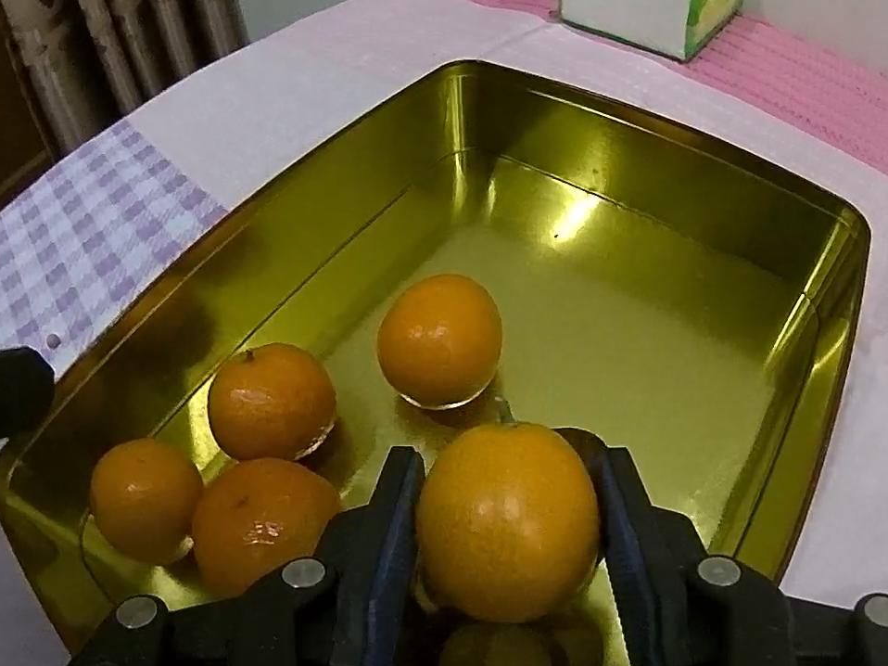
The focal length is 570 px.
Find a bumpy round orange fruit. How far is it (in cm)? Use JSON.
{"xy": [507, 506], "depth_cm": 9.2}
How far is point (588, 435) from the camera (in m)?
0.140
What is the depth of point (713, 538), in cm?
14.7
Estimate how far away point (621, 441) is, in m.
0.167
